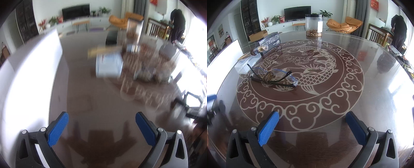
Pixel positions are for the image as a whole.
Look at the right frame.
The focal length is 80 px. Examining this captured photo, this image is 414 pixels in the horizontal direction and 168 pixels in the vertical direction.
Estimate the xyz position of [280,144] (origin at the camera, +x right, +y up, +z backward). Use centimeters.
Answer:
(-4.4, -7.8, -8.6)

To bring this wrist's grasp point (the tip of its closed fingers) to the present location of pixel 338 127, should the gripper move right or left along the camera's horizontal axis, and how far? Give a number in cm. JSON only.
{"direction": "right", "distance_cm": 3.8}

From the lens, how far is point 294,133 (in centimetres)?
9.7

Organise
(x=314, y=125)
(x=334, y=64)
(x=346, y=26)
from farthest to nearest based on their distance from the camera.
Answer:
1. (x=346, y=26)
2. (x=334, y=64)
3. (x=314, y=125)

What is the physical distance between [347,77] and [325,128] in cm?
11.4

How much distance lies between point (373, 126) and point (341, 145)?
0.07 meters

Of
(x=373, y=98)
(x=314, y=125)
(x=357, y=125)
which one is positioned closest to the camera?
(x=357, y=125)

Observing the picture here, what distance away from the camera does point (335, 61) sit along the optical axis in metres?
0.19

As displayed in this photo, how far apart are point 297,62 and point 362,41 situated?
430mm

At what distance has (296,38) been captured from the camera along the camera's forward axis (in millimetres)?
308

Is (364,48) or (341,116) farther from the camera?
(364,48)

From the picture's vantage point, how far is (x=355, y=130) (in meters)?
0.07

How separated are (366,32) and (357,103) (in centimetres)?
243.9

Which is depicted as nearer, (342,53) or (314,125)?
(314,125)

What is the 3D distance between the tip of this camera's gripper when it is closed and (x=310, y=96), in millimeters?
24

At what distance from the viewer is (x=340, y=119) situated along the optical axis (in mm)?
108

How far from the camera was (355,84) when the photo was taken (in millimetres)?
149

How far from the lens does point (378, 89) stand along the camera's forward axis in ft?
0.46

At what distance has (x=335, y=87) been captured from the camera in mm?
143

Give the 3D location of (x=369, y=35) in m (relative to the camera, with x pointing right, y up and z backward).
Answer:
(1.534, 1.430, -1.330)

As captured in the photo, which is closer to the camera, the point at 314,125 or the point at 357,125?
the point at 357,125

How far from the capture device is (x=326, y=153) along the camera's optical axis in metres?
0.08

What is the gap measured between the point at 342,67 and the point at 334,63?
0.95 inches

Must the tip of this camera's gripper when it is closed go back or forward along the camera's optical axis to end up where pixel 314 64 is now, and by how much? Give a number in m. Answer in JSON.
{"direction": "forward", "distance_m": 0.053}

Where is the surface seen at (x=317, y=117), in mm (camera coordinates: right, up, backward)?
(8, -42, -112)

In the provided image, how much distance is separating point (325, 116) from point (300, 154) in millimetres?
67

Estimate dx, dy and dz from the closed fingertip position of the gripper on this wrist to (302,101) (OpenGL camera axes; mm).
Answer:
(-16, 17, 2)
